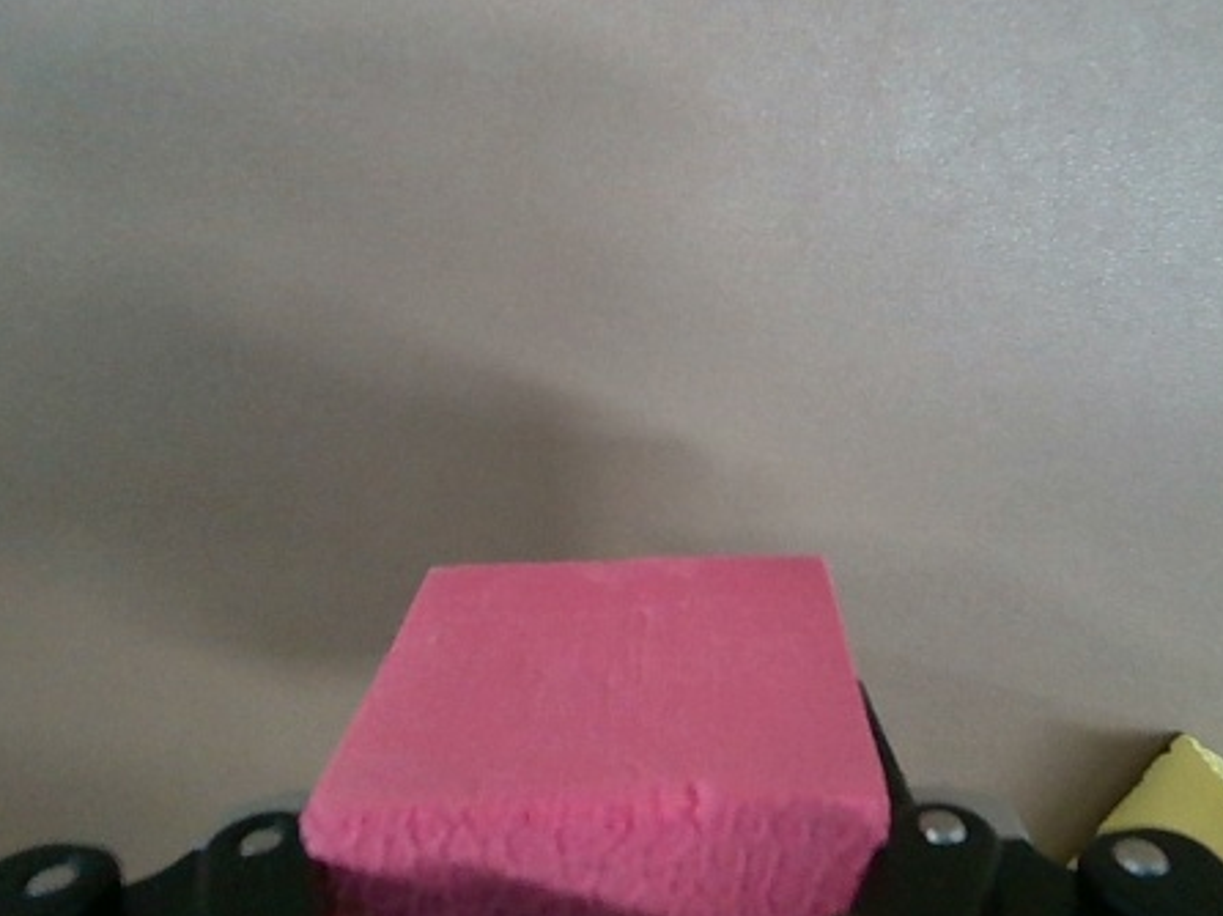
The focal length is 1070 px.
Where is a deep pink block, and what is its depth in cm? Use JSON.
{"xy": [601, 774], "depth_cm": 11.0}
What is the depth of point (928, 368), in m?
0.227
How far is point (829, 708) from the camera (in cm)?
12.2
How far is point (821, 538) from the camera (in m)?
0.235
